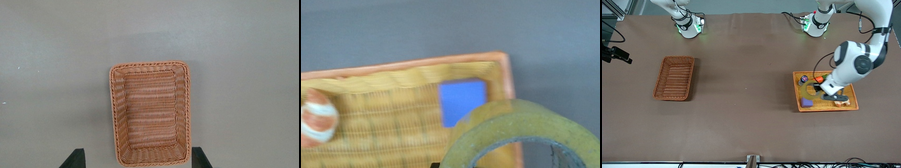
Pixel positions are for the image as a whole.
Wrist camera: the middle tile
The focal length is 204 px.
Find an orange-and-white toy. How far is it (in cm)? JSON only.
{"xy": [316, 117], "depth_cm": 29.1}
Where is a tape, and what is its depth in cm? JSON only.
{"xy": [505, 119], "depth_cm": 11.5}
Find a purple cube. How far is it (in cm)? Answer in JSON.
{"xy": [461, 101], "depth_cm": 27.6}
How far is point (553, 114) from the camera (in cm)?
11.4
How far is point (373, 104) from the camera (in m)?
0.34
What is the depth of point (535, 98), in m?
0.35
